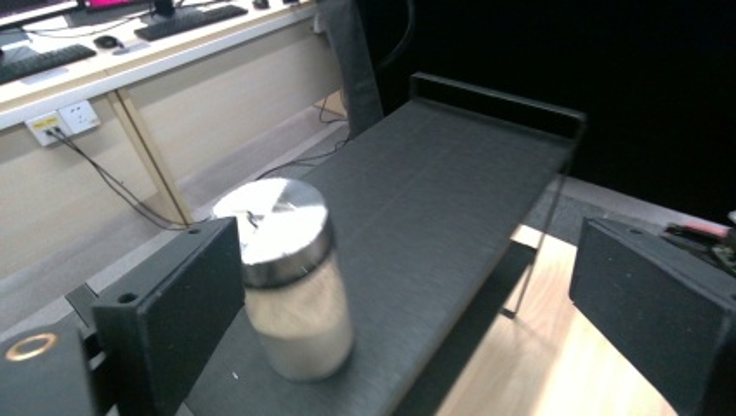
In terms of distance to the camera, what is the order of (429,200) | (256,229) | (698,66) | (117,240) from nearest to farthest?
(256,229) < (429,200) < (698,66) < (117,240)

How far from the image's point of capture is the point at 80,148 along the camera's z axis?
1.167 m

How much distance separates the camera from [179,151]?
4.699 feet

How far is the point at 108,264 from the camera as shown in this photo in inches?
59.04

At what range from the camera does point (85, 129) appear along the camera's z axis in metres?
1.146

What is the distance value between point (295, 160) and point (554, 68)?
135.5 centimetres

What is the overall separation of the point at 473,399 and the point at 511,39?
3.931ft

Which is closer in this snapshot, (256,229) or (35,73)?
(256,229)

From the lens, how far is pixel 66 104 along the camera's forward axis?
1086 millimetres

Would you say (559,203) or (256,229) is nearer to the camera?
(256,229)

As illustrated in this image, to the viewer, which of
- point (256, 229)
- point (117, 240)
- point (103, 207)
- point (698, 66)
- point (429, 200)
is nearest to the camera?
point (256, 229)

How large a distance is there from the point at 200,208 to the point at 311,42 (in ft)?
3.049

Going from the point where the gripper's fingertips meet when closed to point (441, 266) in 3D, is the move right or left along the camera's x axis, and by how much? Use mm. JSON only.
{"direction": "right", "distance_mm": 41}

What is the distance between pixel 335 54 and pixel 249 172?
76.0 centimetres

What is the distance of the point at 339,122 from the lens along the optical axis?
2.372 meters

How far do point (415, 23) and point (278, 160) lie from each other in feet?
3.402

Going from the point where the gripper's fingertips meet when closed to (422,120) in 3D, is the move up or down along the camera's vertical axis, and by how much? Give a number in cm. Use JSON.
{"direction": "up", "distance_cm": 10.3}

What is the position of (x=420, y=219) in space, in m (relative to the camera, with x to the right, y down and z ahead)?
(0.041, 0.008, 0.295)

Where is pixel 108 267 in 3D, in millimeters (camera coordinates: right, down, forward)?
(-1031, 236, 1484)

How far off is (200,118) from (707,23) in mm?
1607

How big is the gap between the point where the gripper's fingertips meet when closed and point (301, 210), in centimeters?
5.9

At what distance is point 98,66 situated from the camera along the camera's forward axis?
1145 millimetres

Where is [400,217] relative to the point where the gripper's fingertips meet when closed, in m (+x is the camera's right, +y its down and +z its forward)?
(0.015, 0.000, 0.185)

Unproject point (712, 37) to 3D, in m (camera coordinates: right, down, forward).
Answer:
(0.907, -0.452, 0.990)

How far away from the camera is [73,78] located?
109.0cm

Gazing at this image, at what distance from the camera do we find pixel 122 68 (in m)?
1.165

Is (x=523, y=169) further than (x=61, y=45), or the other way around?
(x=61, y=45)
